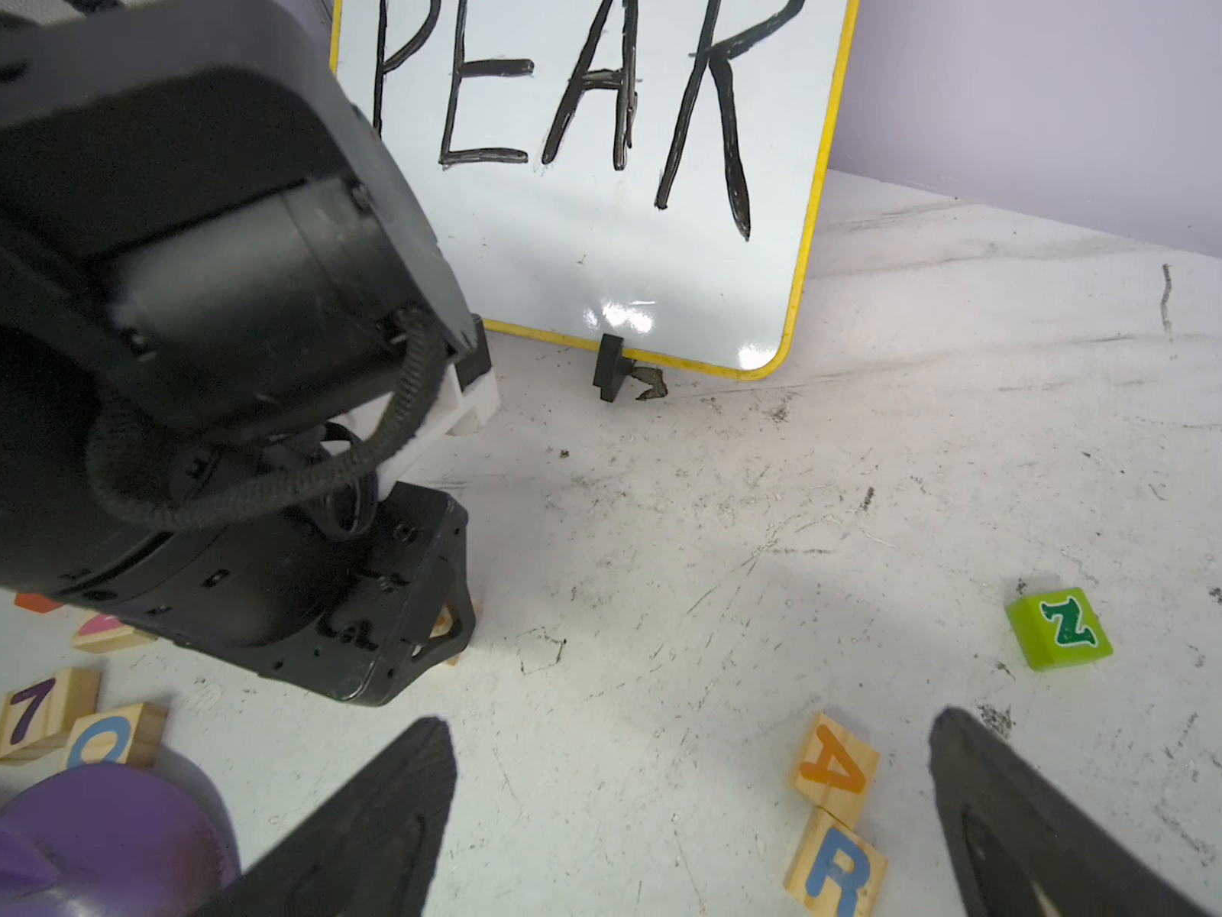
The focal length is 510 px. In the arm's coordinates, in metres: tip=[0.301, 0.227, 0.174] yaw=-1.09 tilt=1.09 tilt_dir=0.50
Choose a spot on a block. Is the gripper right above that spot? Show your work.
Block: pixel (838, 873)
Spot straight below the gripper: (703, 804)
Gap right in the image ≈ 0.052 m
Gap up in the image ≈ -0.022 m
Image right, in the arm's axes = (cos(yaw), sin(yaw)) = (cos(-1.09), sin(-1.09)) = (0.462, -0.887)
Image up, in the arm's axes = (-sin(yaw), cos(yaw)) = (0.887, 0.462)
Move = gap right × image right + gap up × image up = 0.052 × (0.462, -0.887) + (-0.022) × (0.887, 0.462) = (0.005, -0.056) m
Target = tip + move = (0.301, 0.227) + (0.005, -0.056) = (0.306, 0.171) m
Length of the move = √(0.005² + (-0.056)²) = 0.056 m
Lined up (within 0.02 m)? 0.056 ≥ 0.02, so no
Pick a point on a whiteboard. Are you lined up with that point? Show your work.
Whiteboard: pixel (578, 262)
Spot straight below the gripper: (703, 804)
Gap right in the image ≈ -0.073 m
Gap up in the image ≈ 0.265 m
Image right, in the arm's axes = (cos(yaw), sin(yaw)) = (cos(-1.09), sin(-1.09)) = (0.462, -0.887)
Image up, in the arm's axes = (-sin(yaw), cos(yaw)) = (0.887, 0.462)
Move = gap right × image right + gap up × image up = -0.073 × (0.462, -0.887) + 0.265 × (0.887, 0.462) = (0.201, 0.187) m
Target = tip + move = (0.301, 0.227) + (0.201, 0.187) = (0.502, 0.414) m
Length of the move = √(0.201² + 0.187²) = 0.275 m
Lined up (within 0.02 m)? 0.275 ≥ 0.02, so no
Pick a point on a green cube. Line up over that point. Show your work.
Green cube: pixel (1056, 625)
Spot straight below the gripper: (703, 804)
Gap right in the image ≈ 0.164 m
Gap up in the image ≈ 0.063 m
Image right, in the arm's axes = (cos(yaw), sin(yaw)) = (cos(-1.09), sin(-1.09)) = (0.462, -0.887)
Image up, in the arm's axes = (-sin(yaw), cos(yaw)) = (0.887, 0.462)
Move = gap right × image right + gap up × image up = 0.164 × (0.462, -0.887) + 0.063 × (0.887, 0.462) = (0.132, -0.116) m
Target = tip + move = (0.301, 0.227) + (0.132, -0.116) = (0.433, 0.111) m
Length of the move = √(0.132² + (-0.116)²) = 0.176 m
Lined up to begin with (within 0.02 m)? 0.176 ≥ 0.02, so no
